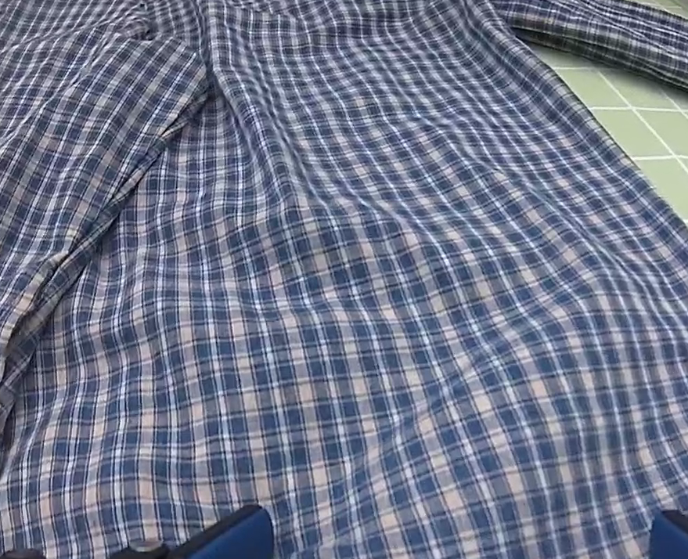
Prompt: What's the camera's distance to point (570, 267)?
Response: Around 19.8 cm

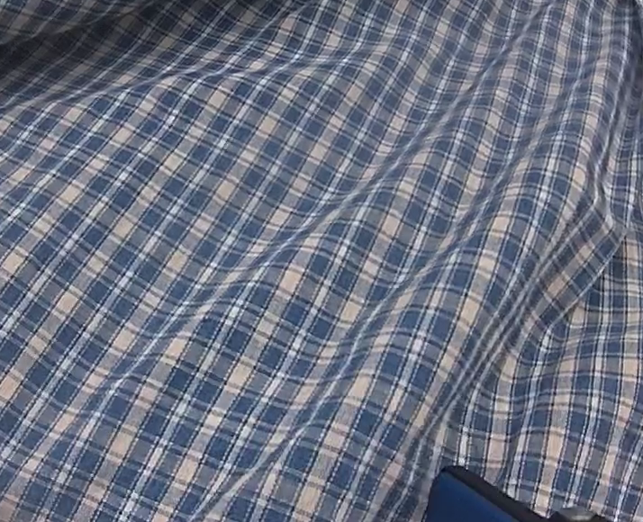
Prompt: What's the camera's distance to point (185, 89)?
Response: Around 19.0 cm

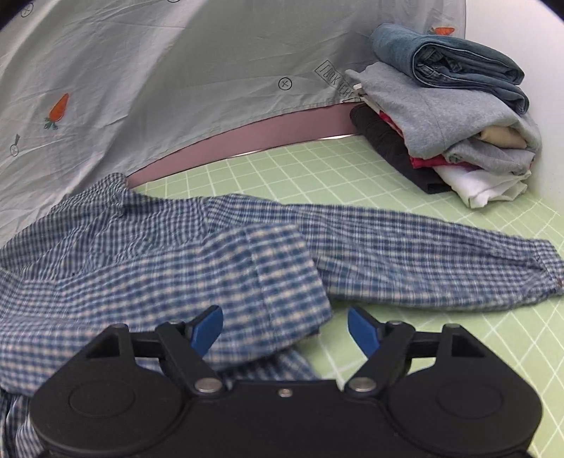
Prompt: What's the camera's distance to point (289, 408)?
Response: Around 4.9 cm

